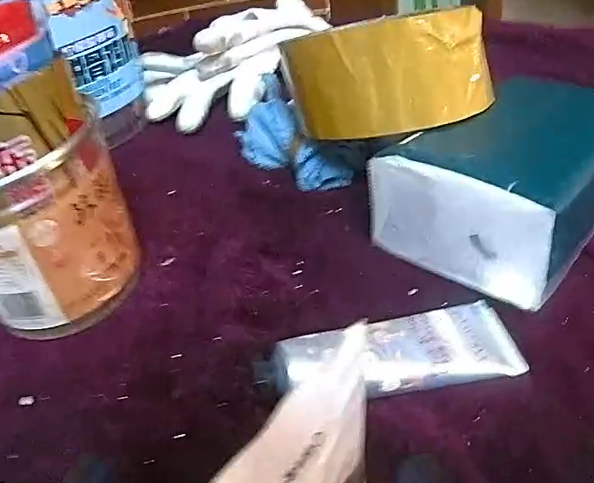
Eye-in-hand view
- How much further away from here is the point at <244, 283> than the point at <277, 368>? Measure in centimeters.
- approx. 5.2cm
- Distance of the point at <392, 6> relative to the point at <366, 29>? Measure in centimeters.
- approx. 94.2cm
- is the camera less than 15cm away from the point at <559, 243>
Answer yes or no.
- no
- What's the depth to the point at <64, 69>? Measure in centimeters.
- approx. 17.7cm
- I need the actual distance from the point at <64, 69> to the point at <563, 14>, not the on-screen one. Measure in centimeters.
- approx. 391.3cm
